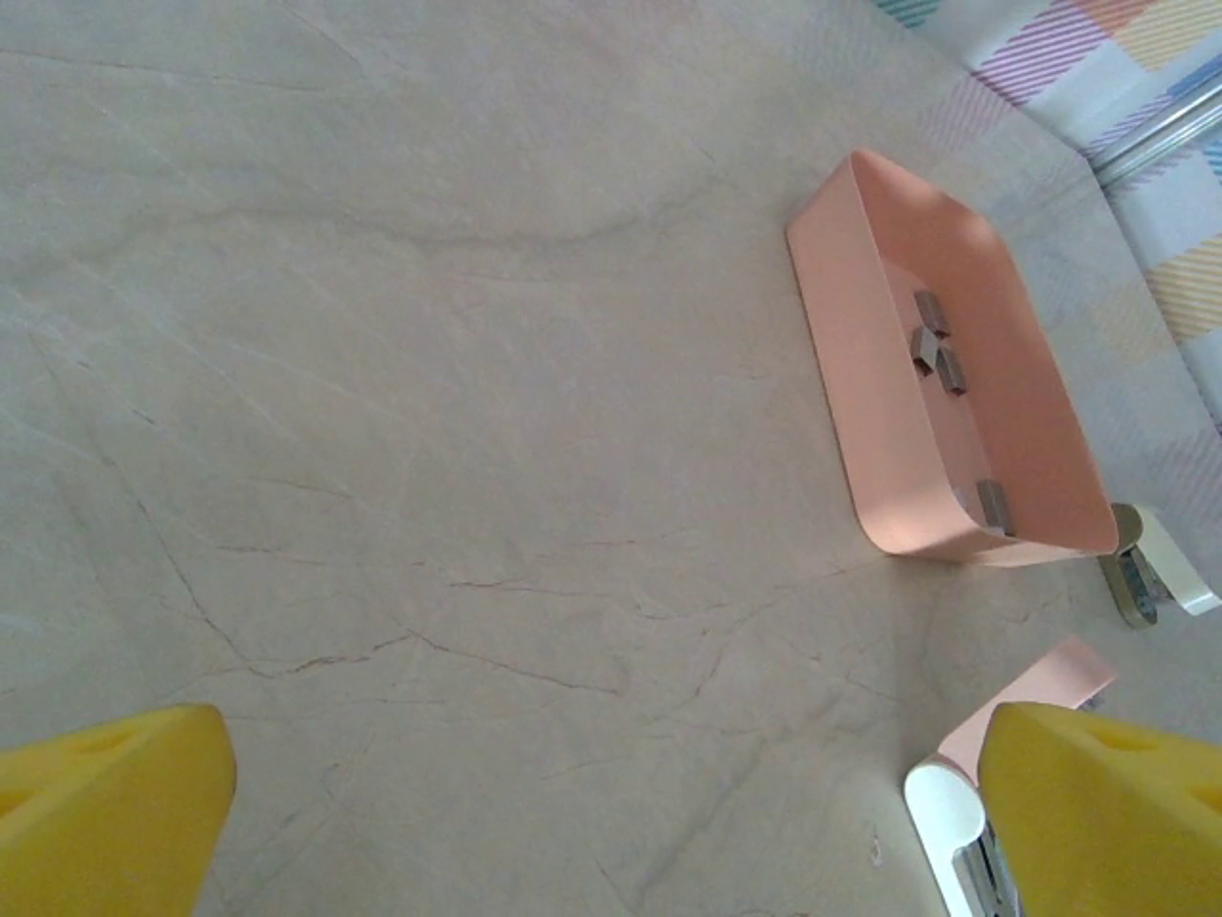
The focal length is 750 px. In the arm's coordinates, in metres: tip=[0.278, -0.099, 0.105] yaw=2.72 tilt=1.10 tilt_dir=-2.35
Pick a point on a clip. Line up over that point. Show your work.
Clip: pixel (1152, 568)
Where the gripper would land: (364, 808)
Offset right in the picture ≈ 0.390 m
Offset up in the picture ≈ 0.131 m
Picture right, in the arm's axes = (cos(yaw), sin(yaw)) = (cos(2.72), sin(2.72)) = (-0.912, 0.409)
Picture up, in the arm's axes = (-sin(yaw), cos(yaw)) = (-0.409, -0.912)
Move = offset right · picture right + offset up · picture up = 0.390 · (-0.912, 0.409) + 0.131 · (-0.409, -0.912) = (-0.409, 0.040) m
Goal = tip + move = (0.278, -0.099) + (-0.409, 0.040) = (-0.131, -0.059) m
Distance to move = √((-0.409)² + 0.040²) = 0.411 m
Lined up before the move (within 0.02 m)? 0.411 ≥ 0.02, so no
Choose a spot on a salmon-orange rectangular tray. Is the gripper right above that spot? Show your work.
Salmon-orange rectangular tray: pixel (837, 392)
Where the gripper would land: (364, 808)
Offset right in the picture ≈ 0.168 m
Offset up in the picture ≈ 0.164 m
Picture right, in the arm's axes = (cos(yaw), sin(yaw)) = (cos(2.72), sin(2.72)) = (-0.912, 0.409)
Picture up, in the arm's axes = (-sin(yaw), cos(yaw)) = (-0.409, -0.912)
Move = offset right · picture right + offset up · picture up = 0.168 · (-0.912, 0.409) + 0.164 · (-0.409, -0.912) = (-0.220, -0.081) m
Goal = tip + move = (0.278, -0.099) + (-0.220, -0.081) = (0.058, -0.180) m
Distance to move = √((-0.220)² + (-0.081)²) = 0.234 m
Lined up (within 0.02 m)? 0.234 ≥ 0.02, so no
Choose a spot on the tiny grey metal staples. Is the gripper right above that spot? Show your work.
Tiny grey metal staples: pixel (928, 350)
Where the gripper would land: (364, 808)
Offset right in the picture ≈ 0.244 m
Offset up in the picture ≈ 0.218 m
Picture right, in the arm's axes = (cos(yaw), sin(yaw)) = (cos(2.72), sin(2.72)) = (-0.912, 0.409)
Picture up, in the arm's axes = (-sin(yaw), cos(yaw)) = (-0.409, -0.912)
Move = offset right · picture right + offset up · picture up = 0.244 · (-0.912, 0.409) + 0.218 · (-0.409, -0.912) = (-0.312, -0.099) m
Goal = tip + move = (0.278, -0.099) + (-0.312, -0.099) = (-0.034, -0.198) m
Distance to move = √((-0.312)² + (-0.099)²) = 0.327 m
Lined up (within 0.02 m)? 0.327 ≥ 0.02, so no
